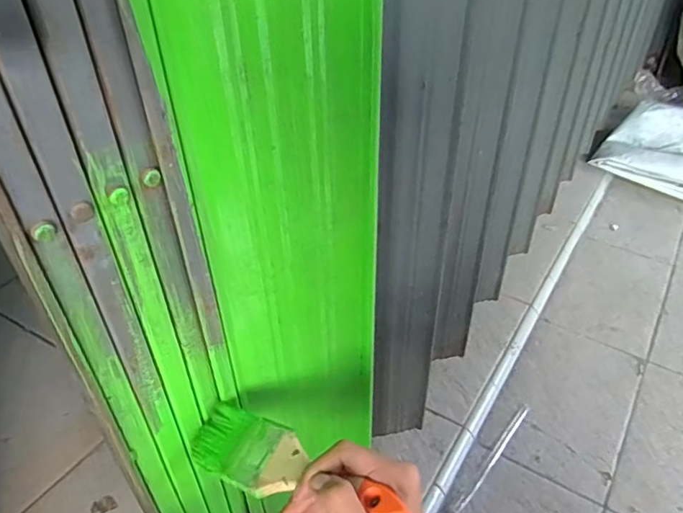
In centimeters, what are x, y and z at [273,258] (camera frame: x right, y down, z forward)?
(-4.5, 0.2, 37.4)

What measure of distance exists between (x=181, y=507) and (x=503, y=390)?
0.537 meters

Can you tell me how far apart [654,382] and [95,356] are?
2.695 feet

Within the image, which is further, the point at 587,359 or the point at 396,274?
the point at 587,359

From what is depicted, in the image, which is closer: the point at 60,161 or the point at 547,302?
the point at 60,161

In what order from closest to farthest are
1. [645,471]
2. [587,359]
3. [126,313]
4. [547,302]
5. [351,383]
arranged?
[126,313], [351,383], [645,471], [587,359], [547,302]

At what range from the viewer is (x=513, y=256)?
993mm

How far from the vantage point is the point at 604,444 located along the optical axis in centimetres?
75.5

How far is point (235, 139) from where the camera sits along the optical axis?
0.317 metres

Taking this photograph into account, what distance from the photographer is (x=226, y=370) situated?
16.40 inches

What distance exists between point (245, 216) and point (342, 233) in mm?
64

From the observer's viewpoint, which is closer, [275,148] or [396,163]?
[275,148]

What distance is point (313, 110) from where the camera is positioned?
1.034 ft

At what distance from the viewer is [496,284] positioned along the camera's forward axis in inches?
34.21

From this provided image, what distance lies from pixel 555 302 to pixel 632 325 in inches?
5.22

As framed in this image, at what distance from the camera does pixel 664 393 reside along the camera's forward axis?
32.09 inches

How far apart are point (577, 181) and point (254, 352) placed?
99.0cm

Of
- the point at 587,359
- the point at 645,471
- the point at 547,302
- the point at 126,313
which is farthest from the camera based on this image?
the point at 547,302

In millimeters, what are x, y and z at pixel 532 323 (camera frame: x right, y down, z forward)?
(325, 115, 925)

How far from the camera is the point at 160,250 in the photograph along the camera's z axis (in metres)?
0.331

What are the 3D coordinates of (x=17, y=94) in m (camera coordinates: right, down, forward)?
(-0.134, -0.066, 0.240)

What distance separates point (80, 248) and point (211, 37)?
0.407ft

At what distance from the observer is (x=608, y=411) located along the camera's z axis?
2.609ft
